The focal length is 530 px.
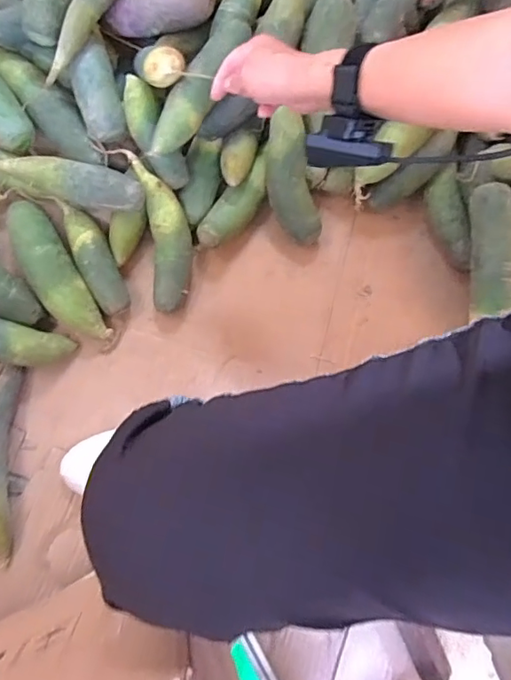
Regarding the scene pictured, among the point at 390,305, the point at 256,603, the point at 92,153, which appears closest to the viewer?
the point at 256,603

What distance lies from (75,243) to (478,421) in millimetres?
562

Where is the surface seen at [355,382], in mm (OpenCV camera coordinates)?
(59, 23, 343)

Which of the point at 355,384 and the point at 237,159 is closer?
the point at 355,384

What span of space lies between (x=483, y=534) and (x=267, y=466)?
12.1 centimetres

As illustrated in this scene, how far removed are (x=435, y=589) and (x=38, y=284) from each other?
562mm

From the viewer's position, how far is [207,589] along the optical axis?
30.4 cm

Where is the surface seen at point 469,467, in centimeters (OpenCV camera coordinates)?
(11.5, 6.7, 32.1)

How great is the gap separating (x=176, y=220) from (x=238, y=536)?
500 millimetres

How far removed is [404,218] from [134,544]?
2.256 ft

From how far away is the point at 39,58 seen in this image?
2.419ft

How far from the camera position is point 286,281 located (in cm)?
79.4

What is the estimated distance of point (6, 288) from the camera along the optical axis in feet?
2.14

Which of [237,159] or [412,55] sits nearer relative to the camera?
[412,55]

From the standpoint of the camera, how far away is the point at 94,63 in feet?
2.25

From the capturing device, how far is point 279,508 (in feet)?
1.05

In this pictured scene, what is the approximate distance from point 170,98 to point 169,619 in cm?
57.6

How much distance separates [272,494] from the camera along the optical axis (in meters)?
0.32

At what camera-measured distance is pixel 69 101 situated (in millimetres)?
712

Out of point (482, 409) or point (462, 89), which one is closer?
point (482, 409)

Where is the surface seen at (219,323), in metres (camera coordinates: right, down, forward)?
(-0.055, -0.029, 0.763)

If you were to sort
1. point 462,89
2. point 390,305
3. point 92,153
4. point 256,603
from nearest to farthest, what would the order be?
point 256,603 < point 462,89 < point 92,153 < point 390,305

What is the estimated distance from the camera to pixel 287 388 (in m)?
0.34
